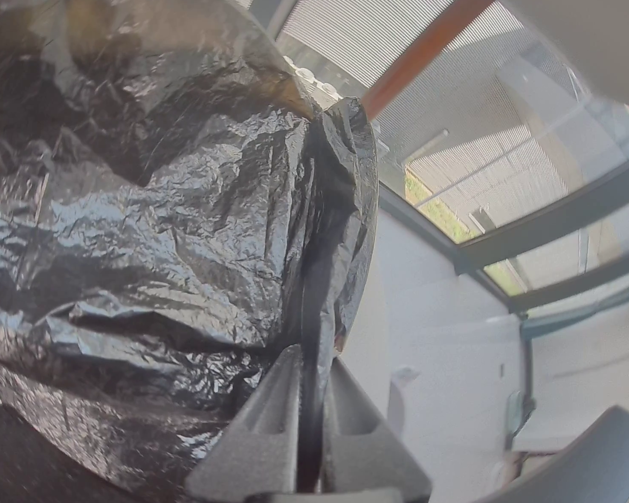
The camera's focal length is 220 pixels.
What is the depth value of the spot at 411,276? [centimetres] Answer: 94.0 cm
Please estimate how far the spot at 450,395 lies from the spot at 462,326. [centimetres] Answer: 39.9 cm
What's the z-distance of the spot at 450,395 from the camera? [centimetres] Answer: 87.5 cm
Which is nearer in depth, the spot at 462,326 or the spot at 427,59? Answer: The spot at 427,59
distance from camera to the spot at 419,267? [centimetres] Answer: 100.2 cm
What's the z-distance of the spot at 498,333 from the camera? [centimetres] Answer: 149.7 cm
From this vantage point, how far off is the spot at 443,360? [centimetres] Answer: 90.5 cm
